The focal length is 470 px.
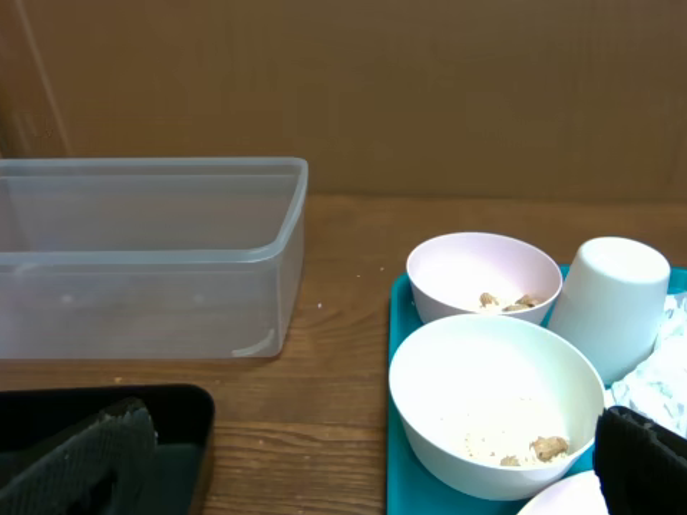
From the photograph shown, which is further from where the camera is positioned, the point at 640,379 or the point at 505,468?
the point at 640,379

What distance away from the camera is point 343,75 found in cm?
54.9

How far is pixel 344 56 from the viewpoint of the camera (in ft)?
1.762

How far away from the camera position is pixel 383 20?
0.512m

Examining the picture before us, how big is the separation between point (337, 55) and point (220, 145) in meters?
0.192

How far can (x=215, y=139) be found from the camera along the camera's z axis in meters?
0.609

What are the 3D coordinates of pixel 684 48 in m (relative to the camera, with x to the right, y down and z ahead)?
(0.378, -0.233, 0.487)

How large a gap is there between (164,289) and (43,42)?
448mm

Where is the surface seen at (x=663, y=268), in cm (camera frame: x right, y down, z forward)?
(20.4, 0.7, 28.1)

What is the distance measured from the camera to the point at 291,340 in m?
0.373

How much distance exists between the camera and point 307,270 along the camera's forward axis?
18.25 inches

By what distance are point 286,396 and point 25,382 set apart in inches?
7.44

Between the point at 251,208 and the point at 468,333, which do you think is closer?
the point at 468,333

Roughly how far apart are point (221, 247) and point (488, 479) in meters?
0.357

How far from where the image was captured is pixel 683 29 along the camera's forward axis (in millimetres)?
478

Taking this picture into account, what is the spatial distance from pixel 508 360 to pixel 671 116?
17.14 inches

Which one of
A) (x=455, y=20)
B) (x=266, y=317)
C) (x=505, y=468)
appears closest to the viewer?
(x=505, y=468)

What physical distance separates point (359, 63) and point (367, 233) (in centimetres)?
19.8

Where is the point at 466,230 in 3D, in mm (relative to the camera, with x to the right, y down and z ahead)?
(141, -31, 525)

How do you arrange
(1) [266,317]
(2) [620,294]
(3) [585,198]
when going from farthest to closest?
(3) [585,198]
(1) [266,317]
(2) [620,294]

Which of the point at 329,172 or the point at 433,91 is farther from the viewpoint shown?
the point at 329,172

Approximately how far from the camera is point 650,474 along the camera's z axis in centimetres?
7.4

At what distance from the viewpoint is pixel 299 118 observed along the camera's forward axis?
582mm
